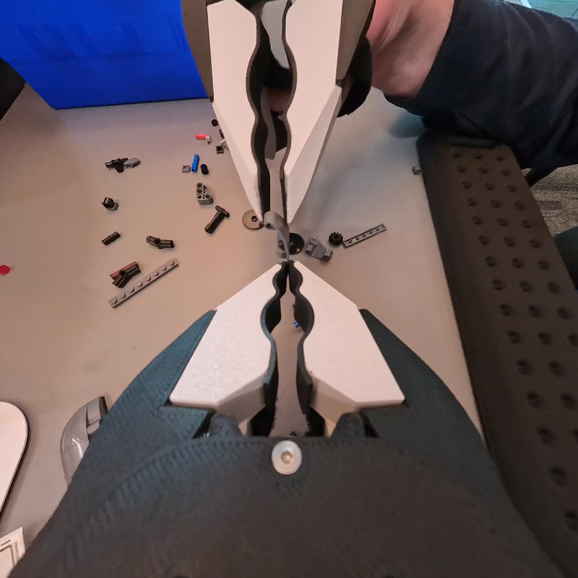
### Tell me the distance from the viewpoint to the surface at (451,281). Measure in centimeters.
21.8 cm.

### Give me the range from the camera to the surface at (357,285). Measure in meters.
0.221 m.

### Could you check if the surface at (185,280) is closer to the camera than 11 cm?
No.

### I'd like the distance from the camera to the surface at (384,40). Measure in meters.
0.158 m.

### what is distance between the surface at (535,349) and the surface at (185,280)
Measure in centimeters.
28.6 cm.

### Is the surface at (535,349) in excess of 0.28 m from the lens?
No.

